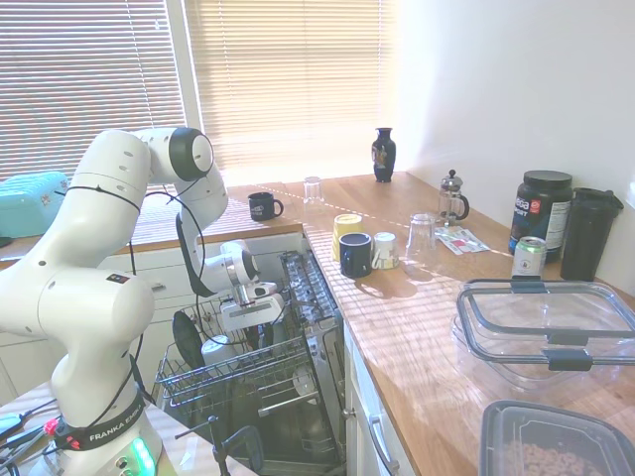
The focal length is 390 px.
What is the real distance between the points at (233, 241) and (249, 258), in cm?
10.4
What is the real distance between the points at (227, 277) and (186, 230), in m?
0.174
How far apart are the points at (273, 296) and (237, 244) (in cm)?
18.0
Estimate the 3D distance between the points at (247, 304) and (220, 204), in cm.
35.2
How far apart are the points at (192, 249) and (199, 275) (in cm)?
8.0
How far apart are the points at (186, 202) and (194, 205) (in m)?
0.023
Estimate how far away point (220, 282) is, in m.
1.017
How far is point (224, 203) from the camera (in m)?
0.905
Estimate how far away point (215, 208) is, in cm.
89.0
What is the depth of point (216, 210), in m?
0.895
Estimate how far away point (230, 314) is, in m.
1.156
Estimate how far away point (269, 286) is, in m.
1.115
